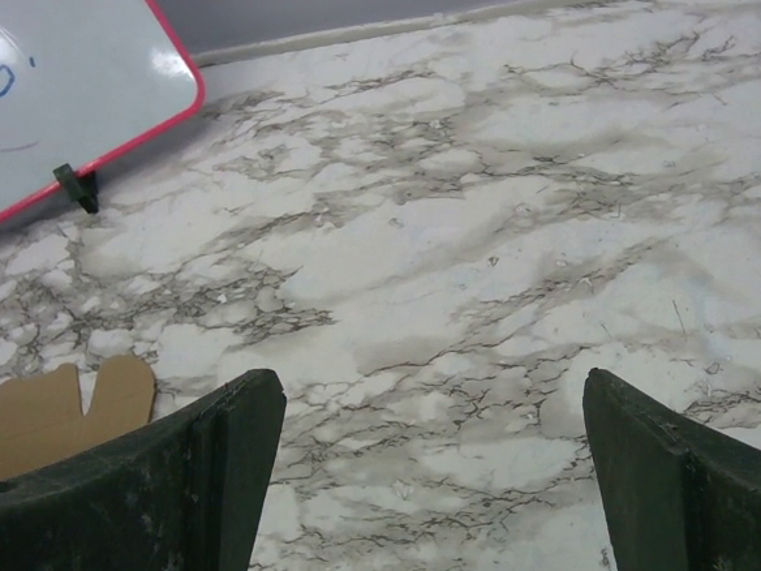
The distance from the fingertips to the box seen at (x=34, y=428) is 13.1 inches.
